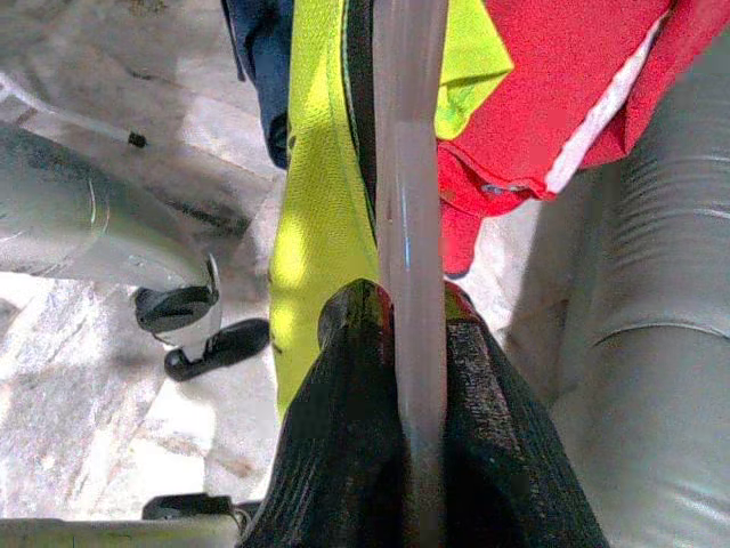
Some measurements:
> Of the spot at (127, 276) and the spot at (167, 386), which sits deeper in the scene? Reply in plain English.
That's the spot at (167, 386).
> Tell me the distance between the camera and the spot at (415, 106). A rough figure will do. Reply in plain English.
Somewhere near 7 cm.
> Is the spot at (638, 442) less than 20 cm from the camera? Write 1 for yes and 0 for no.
0
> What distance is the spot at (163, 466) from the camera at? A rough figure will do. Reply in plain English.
Approximately 71 cm.
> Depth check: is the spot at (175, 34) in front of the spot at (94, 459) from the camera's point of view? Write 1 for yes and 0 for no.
0
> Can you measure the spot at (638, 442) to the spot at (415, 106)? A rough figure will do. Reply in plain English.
approx 46 cm
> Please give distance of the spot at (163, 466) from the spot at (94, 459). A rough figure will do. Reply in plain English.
11 cm or so.
